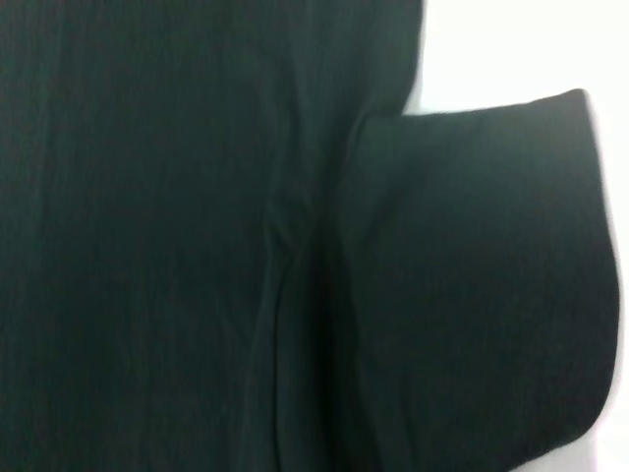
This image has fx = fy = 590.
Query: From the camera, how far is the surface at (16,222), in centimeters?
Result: 37.5 cm
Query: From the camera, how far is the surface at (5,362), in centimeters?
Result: 34.5 cm
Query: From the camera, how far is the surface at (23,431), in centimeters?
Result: 32.4 cm
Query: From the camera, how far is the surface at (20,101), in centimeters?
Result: 40.2 cm
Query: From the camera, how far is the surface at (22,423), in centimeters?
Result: 32.6 cm
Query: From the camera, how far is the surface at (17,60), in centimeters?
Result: 41.6 cm
